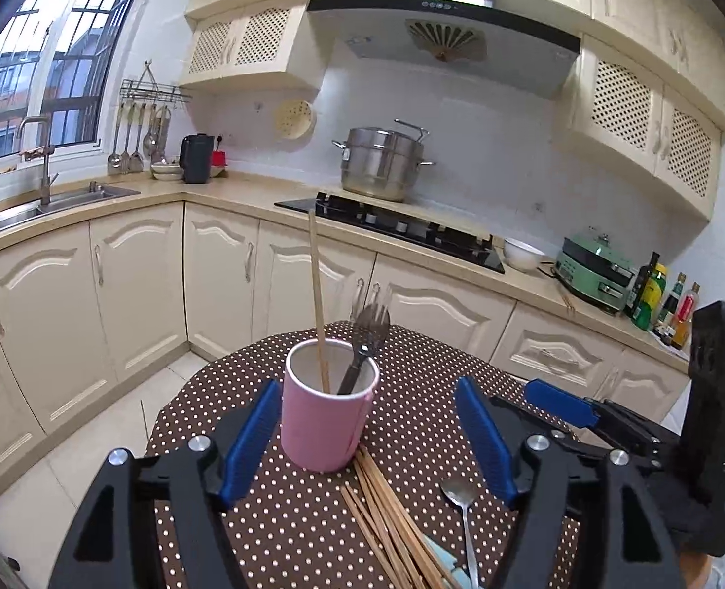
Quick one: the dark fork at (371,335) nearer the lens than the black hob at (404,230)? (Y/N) Y
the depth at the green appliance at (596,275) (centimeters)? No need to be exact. 74 cm
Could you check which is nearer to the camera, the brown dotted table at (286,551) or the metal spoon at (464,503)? the brown dotted table
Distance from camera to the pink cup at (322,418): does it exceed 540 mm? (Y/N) N
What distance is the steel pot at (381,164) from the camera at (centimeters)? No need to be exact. 95 cm
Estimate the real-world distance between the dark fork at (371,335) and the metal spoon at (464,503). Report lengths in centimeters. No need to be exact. 20 cm
